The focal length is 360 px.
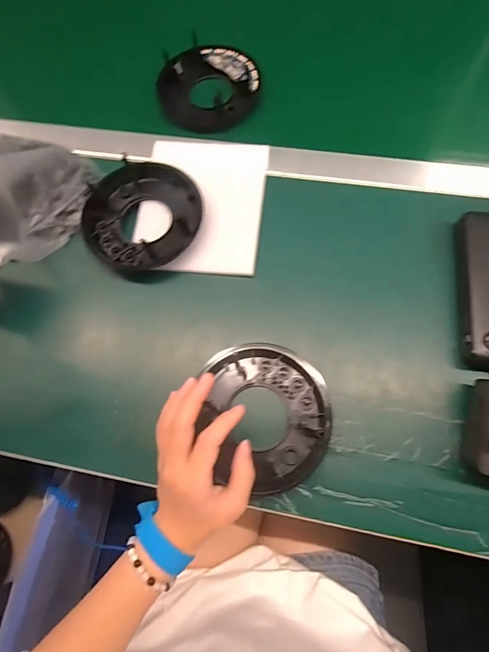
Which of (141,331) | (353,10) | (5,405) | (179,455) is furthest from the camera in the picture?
(353,10)

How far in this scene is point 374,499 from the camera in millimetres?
314

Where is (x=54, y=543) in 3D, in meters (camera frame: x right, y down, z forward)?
(-0.248, 0.283, 0.476)

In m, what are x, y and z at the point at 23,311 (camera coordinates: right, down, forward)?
(-0.251, -0.016, 0.414)

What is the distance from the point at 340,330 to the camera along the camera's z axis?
35.7 centimetres

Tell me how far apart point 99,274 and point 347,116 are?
20.67 inches

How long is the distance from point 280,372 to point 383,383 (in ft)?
0.315

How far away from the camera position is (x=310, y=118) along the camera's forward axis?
66.5cm

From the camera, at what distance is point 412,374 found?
34.0 cm

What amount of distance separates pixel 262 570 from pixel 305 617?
0.206 ft

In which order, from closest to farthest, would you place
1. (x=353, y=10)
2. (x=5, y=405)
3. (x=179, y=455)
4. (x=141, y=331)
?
1. (x=179, y=455)
2. (x=5, y=405)
3. (x=141, y=331)
4. (x=353, y=10)

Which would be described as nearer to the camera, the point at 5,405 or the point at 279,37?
the point at 5,405

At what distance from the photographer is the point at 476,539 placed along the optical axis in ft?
0.980

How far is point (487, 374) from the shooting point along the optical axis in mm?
321

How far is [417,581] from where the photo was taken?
0.660 meters

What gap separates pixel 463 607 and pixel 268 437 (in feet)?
1.883

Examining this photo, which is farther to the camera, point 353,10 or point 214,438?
point 353,10

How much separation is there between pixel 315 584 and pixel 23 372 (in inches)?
15.80

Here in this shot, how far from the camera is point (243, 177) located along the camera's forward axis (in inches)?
16.39

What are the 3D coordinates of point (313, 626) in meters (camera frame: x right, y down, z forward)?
(0.068, 0.296, 0.360)

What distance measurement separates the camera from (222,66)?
1.516 ft

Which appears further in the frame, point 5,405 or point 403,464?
point 5,405

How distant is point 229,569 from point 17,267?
1.351ft
